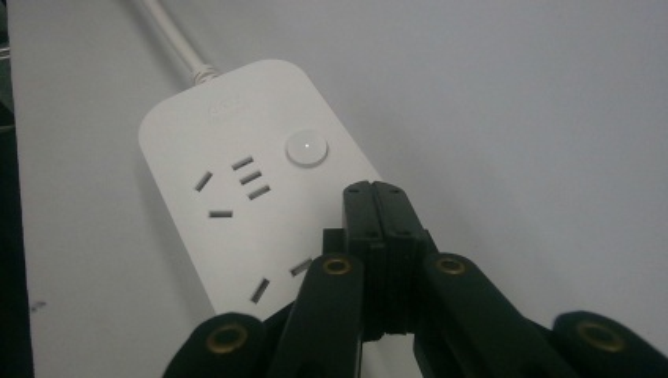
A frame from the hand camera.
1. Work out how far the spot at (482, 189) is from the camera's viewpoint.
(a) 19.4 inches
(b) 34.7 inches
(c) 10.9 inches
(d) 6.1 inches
(d)
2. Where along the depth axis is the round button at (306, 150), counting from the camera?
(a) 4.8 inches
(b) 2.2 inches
(a)
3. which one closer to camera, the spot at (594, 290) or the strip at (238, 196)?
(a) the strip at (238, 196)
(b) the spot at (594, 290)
(a)
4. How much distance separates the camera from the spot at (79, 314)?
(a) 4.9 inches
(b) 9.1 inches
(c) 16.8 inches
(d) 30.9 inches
(a)
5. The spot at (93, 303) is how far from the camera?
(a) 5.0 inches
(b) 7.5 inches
(a)
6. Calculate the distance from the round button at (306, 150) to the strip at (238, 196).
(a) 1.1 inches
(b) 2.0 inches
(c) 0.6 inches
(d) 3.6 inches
(a)
